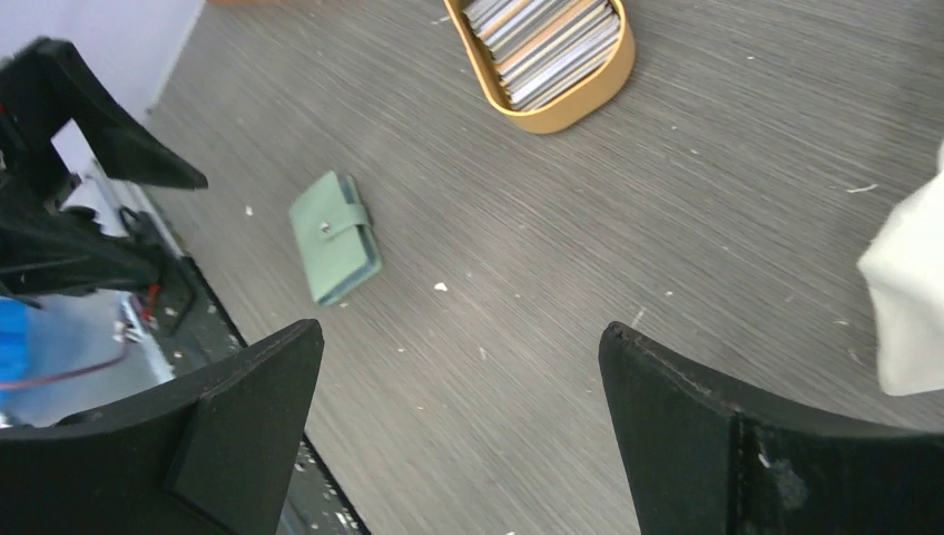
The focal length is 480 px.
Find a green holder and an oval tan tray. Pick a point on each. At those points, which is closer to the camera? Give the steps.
Green holder: at (328, 217), depth ≈ 43.4 cm
Oval tan tray: at (598, 88), depth ≈ 31.2 cm
Depths: 31.2 < 43.4
Answer: oval tan tray
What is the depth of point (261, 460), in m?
0.107
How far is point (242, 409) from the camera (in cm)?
9.9
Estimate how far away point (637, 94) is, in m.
0.325
